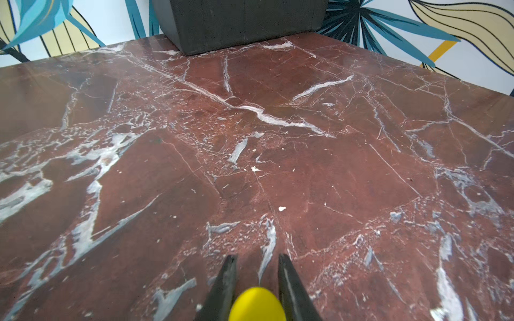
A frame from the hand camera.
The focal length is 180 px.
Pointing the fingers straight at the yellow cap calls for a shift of 0.1 cm to the right and 0.2 cm down.
